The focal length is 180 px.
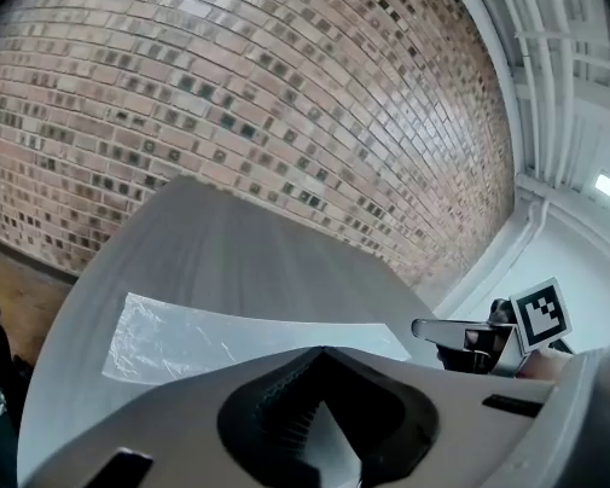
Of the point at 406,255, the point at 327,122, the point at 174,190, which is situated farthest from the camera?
the point at 406,255

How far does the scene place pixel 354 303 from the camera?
499mm

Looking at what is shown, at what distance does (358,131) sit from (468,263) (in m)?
2.48

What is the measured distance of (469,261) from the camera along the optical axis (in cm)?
188.7

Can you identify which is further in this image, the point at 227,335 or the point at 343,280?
the point at 343,280

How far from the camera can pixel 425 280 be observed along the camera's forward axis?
1.64 metres

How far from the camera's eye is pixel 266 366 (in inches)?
2.93

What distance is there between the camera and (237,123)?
0.54 metres

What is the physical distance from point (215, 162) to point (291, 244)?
0.39 m

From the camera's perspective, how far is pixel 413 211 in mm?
1022

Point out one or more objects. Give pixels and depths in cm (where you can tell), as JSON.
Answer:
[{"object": "brick wall", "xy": [243, 89]}, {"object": "sheet", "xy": [220, 338], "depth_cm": 23.0}]

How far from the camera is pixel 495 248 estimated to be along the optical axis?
1796mm

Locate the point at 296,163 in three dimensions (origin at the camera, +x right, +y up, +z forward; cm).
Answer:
(-3.6, 30.9, 67.4)

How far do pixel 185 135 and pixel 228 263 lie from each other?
481mm

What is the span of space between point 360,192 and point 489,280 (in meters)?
2.54

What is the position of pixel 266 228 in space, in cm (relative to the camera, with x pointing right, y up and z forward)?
(-12.6, 4.9, 59.3)

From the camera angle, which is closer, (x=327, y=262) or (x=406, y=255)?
(x=327, y=262)

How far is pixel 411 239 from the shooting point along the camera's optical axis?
116.9 cm
